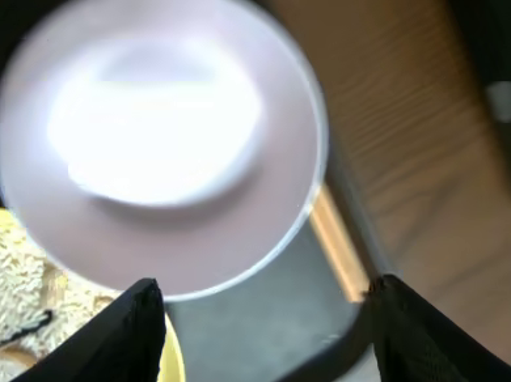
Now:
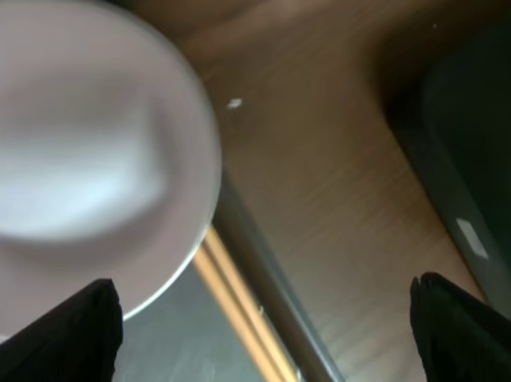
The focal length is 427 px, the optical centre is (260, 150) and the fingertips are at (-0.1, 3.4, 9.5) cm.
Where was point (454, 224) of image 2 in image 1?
[490, 88]
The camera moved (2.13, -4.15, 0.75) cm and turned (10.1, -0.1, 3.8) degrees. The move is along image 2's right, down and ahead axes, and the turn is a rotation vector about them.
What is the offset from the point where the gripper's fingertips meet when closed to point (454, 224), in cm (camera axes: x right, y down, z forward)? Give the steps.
Match in image 1: (490, 88)
Lens distortion: small
Without the rotation = (490, 88) rotated by (-10.1, 0.1, -3.8) degrees = (486, 149)
Shift in y = 149 - 224 = -75 px
Pixels from centre = 149 - 150 = -1 px
Depth = (focal length × move down - pixels from centre × move ahead) / shift = (427 × (-4.15) - (-1) × 0.75) / (-75) = (-1772.05 - (-0.75)) / (-75) = -1771.3 / (-75) = 23.6 cm
Right of the camera = (x - centre x) × depth / focal length = (454 - 260) × 23.6 / 427 = 10.7 cm
Down from the camera = (y - centre y) × depth / focal length = (224 - 150) × 23.6 / 427 = 4.1 cm
Offset = (right, down, depth) - fingertips = (10.7, 4.1, 23.6) - (-0.1, 3.4, 9.5) = (10.8, 0.7, 14.1) cm
Between the fingers? no
